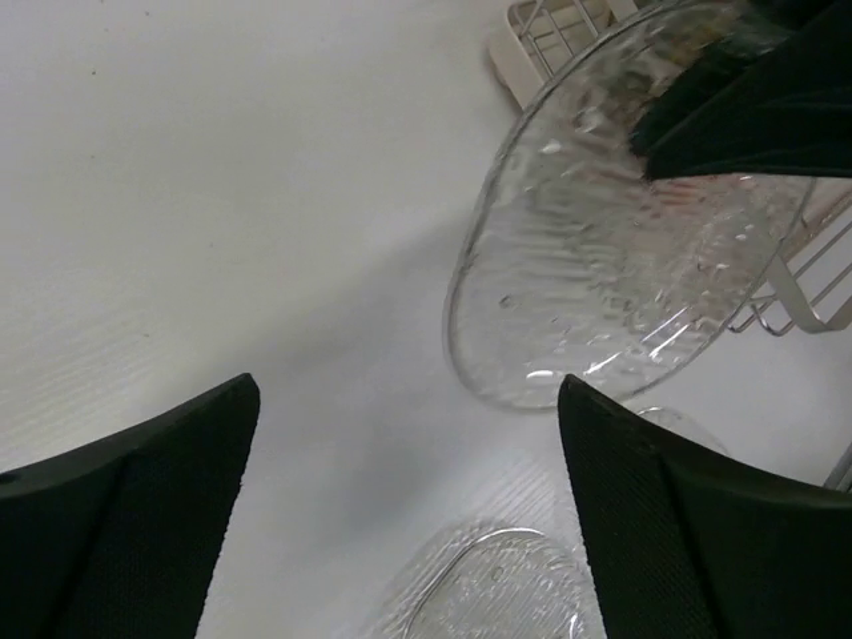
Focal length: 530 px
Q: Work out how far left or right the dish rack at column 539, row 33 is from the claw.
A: 3.5 inches right
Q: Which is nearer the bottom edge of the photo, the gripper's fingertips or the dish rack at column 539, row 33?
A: the gripper's fingertips
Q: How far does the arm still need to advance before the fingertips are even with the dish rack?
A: 13.4 inches
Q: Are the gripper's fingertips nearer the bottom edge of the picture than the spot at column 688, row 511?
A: no
